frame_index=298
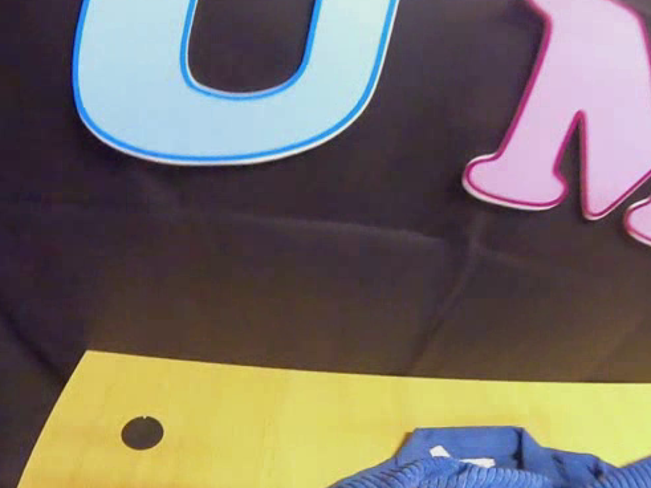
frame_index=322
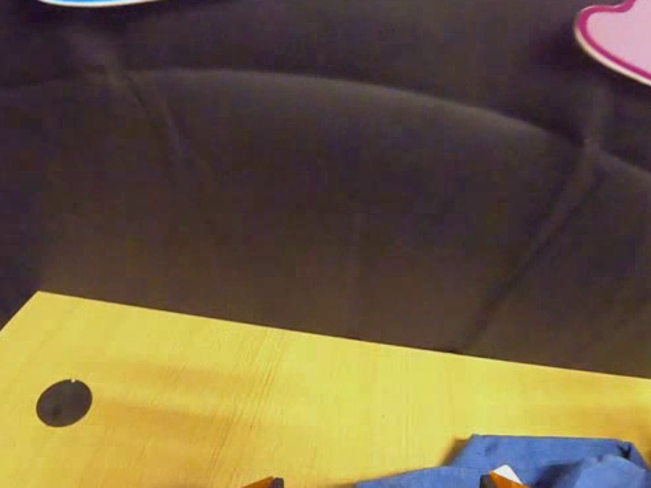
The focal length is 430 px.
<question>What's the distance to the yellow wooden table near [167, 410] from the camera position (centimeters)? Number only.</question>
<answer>31.6</answer>
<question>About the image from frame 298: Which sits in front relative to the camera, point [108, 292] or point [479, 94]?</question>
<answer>point [479, 94]</answer>
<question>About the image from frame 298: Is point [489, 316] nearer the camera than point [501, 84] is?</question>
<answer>no</answer>
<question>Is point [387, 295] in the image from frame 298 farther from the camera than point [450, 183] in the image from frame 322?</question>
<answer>yes</answer>
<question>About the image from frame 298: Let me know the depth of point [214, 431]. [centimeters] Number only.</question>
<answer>46.7</answer>
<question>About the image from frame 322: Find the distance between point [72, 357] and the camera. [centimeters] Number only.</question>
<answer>36.1</answer>
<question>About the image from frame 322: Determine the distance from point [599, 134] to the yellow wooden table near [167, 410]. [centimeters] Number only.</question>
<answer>39.6</answer>
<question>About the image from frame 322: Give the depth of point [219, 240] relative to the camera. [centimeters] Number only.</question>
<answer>32.2</answer>
